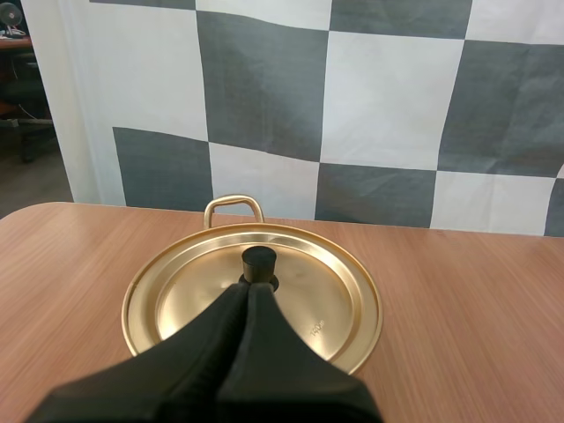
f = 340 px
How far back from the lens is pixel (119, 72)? 456 millimetres.
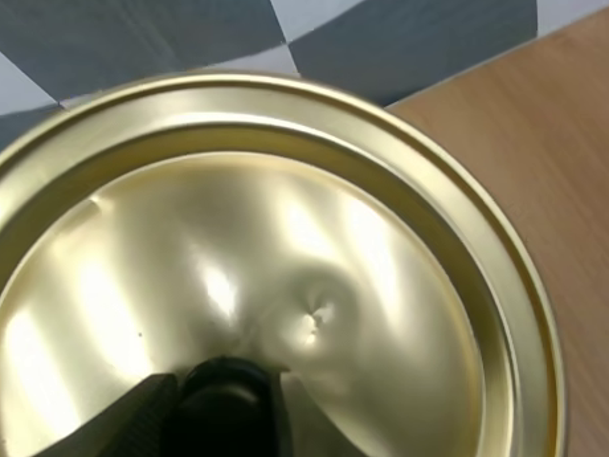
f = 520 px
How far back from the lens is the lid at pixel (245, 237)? 151 millimetres.
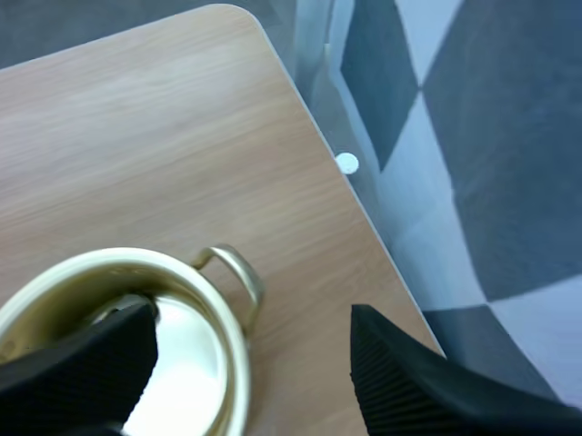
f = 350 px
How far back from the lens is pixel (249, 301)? 284 millimetres.
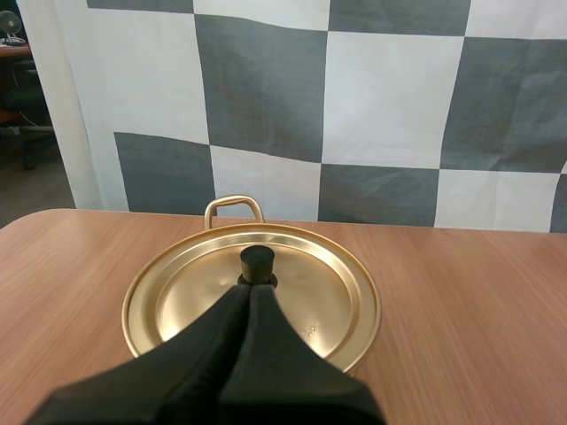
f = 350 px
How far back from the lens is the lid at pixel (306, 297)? 245 millimetres.
